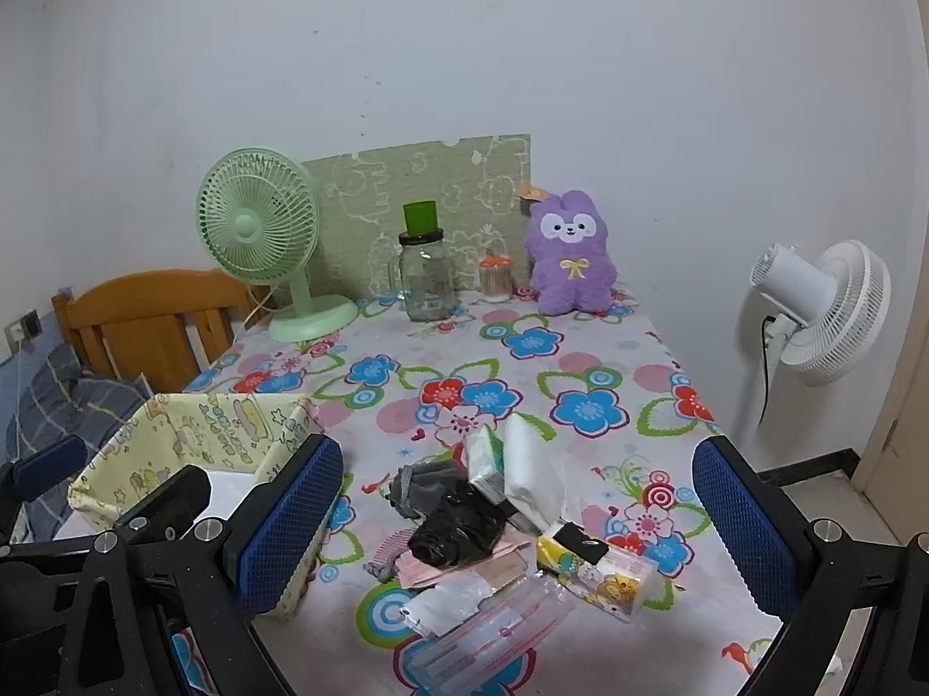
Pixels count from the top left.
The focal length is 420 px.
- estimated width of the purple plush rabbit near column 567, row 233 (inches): 5
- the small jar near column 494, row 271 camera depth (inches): 28
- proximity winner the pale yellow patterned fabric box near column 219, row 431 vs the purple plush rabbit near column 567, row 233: pale yellow patterned fabric box
